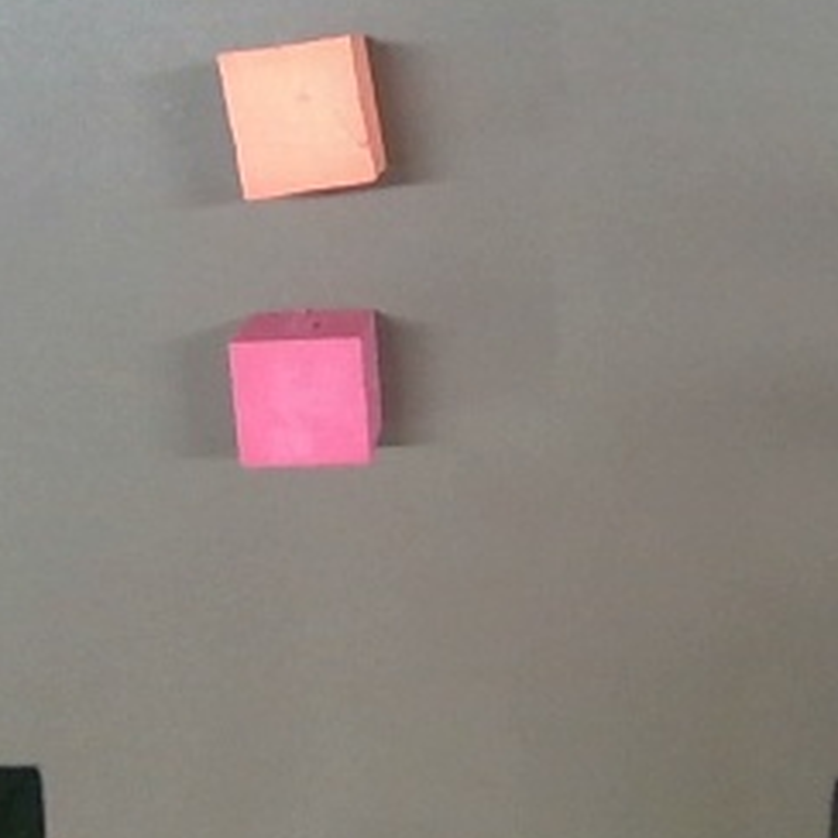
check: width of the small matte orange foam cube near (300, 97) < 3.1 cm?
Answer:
no
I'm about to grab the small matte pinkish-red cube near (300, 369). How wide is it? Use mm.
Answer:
63 mm
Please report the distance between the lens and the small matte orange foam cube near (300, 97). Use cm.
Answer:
56.6 cm
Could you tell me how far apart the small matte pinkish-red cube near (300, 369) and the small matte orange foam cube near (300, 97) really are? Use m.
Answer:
0.120 m
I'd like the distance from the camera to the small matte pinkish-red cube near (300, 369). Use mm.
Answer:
596 mm
